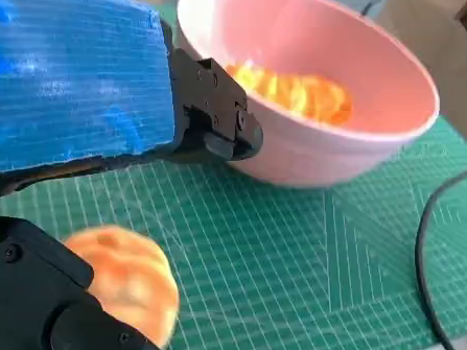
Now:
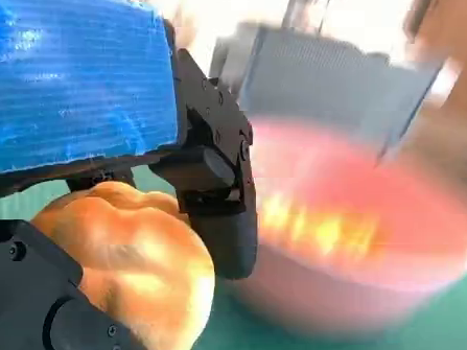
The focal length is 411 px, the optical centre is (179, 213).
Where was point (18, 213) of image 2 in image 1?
out of view
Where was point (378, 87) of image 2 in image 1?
out of view
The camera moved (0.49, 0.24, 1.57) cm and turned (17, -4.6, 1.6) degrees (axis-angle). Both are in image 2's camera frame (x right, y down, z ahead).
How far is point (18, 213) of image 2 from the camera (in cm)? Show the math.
Same point in image 1: out of view, so can't triangulate
Depth ~ 33.0 cm
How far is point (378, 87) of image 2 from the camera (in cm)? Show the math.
Same point in image 1: out of view, so can't triangulate
Depth ~ 99.3 cm
